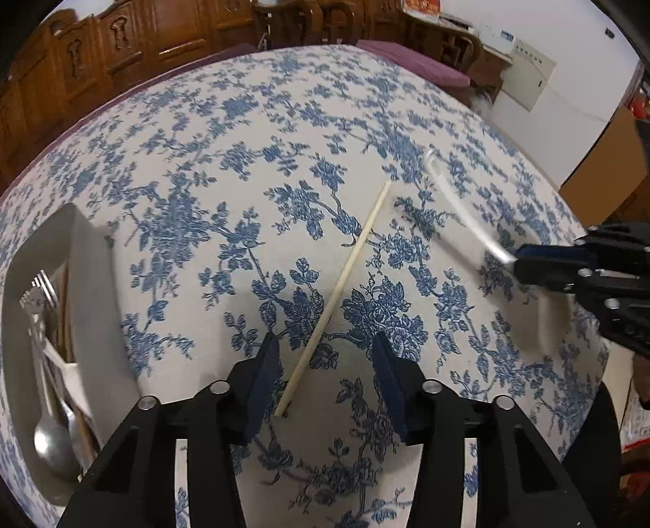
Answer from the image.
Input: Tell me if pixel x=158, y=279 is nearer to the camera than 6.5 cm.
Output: no
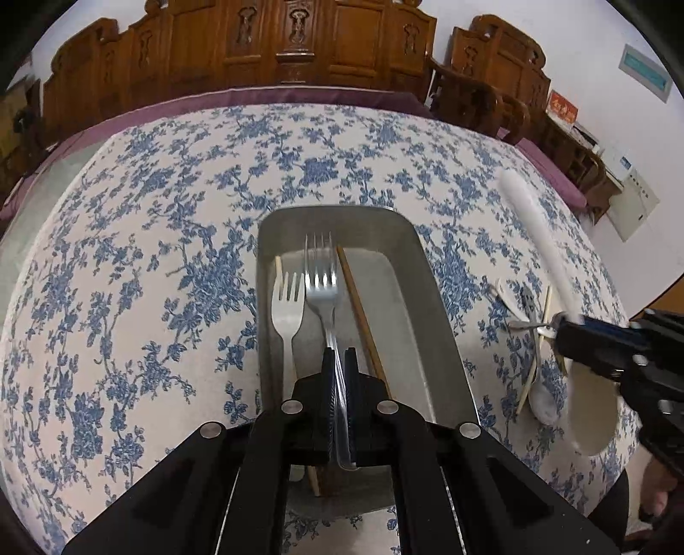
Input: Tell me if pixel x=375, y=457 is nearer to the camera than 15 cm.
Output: yes
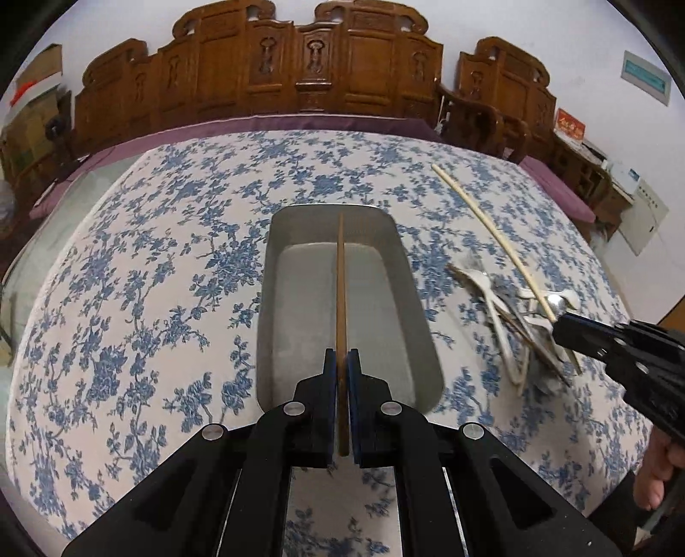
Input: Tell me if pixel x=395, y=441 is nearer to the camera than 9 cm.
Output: yes
